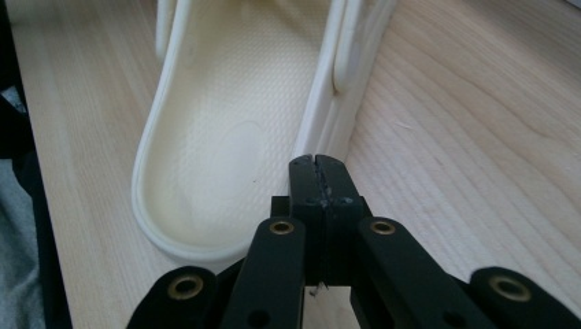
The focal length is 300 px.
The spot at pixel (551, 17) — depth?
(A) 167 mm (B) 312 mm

(A) 167 mm

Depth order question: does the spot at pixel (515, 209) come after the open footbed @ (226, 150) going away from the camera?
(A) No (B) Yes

(A) No

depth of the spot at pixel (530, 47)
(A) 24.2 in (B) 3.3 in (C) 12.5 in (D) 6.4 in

(D) 6.4 in

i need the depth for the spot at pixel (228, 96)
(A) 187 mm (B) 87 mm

(A) 187 mm

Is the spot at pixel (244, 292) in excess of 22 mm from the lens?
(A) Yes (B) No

(A) Yes

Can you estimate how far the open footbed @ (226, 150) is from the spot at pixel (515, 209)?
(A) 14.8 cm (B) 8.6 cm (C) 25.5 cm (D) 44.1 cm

(A) 14.8 cm

